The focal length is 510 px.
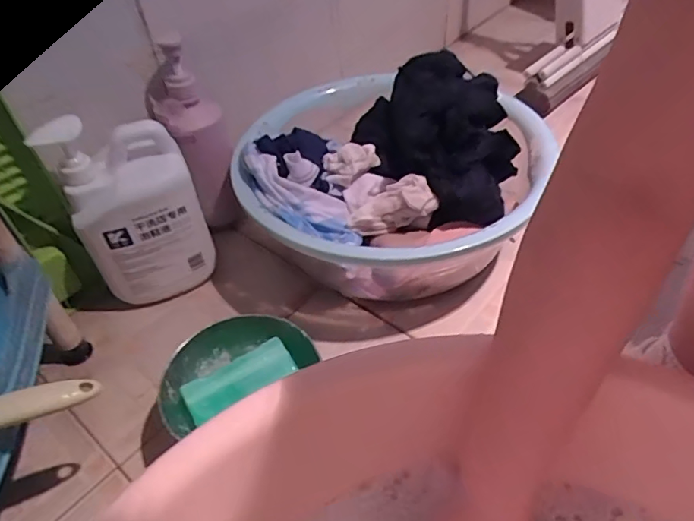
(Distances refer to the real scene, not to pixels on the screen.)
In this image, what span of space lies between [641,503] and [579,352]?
6.65 inches

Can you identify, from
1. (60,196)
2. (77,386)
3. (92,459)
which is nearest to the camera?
(77,386)

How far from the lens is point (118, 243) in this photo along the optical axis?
1.881 ft

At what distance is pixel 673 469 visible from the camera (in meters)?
0.380

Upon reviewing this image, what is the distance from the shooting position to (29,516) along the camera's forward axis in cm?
47.4

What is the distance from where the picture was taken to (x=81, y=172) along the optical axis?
55.7 centimetres

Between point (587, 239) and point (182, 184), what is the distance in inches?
18.17

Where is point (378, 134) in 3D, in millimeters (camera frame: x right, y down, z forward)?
(40, -160, 650)

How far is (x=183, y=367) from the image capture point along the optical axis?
1.672 feet

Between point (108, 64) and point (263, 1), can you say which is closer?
point (108, 64)

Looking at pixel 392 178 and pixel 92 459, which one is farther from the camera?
pixel 392 178

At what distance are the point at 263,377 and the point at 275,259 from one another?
0.234 meters

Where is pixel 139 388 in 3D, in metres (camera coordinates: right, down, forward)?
(-0.229, 0.141, 0.567)

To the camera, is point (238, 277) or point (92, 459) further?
point (238, 277)

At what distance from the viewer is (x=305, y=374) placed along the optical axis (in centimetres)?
35.6

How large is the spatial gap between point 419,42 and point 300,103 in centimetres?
72.3

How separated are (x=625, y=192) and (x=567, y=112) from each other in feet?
2.401

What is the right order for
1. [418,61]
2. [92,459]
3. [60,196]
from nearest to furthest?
[92,459] < [60,196] < [418,61]

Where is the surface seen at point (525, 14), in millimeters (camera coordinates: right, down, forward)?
(448, -618, 1294)

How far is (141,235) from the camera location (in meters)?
0.580

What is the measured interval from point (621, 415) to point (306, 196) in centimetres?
37.5

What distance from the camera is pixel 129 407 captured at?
0.552m

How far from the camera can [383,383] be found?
0.359m
